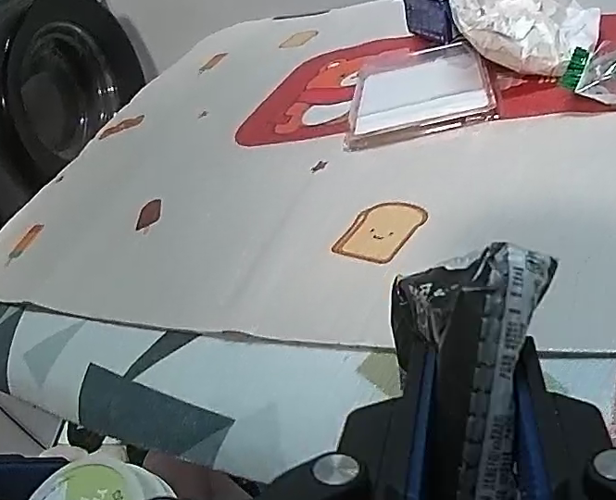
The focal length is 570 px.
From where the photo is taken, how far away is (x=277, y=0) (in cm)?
128.6

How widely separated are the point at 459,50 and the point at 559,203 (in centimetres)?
22.0

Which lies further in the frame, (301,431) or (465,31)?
(465,31)

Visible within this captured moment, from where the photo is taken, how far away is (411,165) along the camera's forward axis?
1.080 ft

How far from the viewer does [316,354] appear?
249mm

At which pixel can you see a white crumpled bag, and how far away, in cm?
[521,17], 34.9 cm

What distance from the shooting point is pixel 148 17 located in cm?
137.1

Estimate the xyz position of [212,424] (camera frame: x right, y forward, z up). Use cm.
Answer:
(-4.6, 24.9, -7.8)

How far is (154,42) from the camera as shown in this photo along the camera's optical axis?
4.643 ft

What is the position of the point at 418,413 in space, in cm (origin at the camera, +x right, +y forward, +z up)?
(1.8, 9.5, -2.8)

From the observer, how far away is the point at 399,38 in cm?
51.6

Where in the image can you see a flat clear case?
(420, 95)

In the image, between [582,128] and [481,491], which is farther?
[582,128]

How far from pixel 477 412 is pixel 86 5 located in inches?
54.32

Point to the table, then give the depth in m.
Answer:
[563, 202], 0.252 m

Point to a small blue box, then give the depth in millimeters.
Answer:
[429, 12], 449 millimeters

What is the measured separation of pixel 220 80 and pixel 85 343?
1.208 ft

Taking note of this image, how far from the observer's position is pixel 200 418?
0.254 m

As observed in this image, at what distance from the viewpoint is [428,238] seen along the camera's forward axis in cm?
27.4

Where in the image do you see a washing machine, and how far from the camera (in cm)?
(35,81), 118.2 cm

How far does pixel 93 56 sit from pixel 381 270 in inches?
48.70

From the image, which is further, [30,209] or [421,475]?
[30,209]

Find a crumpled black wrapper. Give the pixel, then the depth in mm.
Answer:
(480, 368), 97 mm
